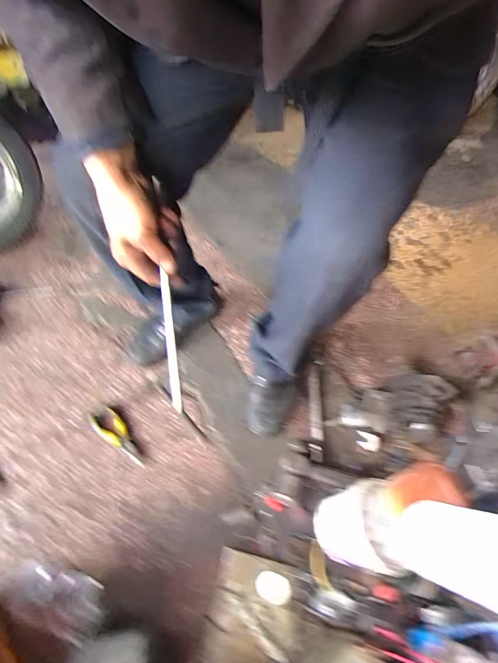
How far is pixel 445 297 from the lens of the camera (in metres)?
0.98

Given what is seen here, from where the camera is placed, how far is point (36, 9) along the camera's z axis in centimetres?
30.3

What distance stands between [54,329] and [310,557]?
76.2cm

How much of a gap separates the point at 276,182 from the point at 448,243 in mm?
683

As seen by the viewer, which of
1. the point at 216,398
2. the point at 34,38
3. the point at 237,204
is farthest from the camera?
the point at 237,204

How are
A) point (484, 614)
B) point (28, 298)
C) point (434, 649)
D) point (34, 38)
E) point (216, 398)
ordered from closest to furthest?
1. point (34, 38)
2. point (434, 649)
3. point (484, 614)
4. point (216, 398)
5. point (28, 298)

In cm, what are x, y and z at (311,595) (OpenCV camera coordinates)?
(10.0, 42.1, 53.2)

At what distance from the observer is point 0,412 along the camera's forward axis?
714 mm

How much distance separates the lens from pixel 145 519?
59.8 cm

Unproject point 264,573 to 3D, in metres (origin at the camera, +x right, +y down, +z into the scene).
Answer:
(0.026, 0.399, 0.550)

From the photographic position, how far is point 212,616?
511 mm

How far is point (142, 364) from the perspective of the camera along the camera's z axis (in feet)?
2.58

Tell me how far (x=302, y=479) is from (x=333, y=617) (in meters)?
0.20

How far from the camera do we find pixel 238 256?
1.10 m

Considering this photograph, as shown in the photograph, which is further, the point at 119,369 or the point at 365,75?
the point at 119,369

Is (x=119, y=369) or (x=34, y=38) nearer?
(x=34, y=38)

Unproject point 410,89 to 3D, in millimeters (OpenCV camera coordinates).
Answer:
(153, -230, 318)

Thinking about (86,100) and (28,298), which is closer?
(86,100)

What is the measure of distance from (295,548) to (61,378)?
603 mm

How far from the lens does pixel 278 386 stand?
0.70 meters

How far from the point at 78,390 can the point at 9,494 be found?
0.22m

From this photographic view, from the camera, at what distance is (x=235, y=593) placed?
53.1cm

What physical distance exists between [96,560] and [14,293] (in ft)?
2.33
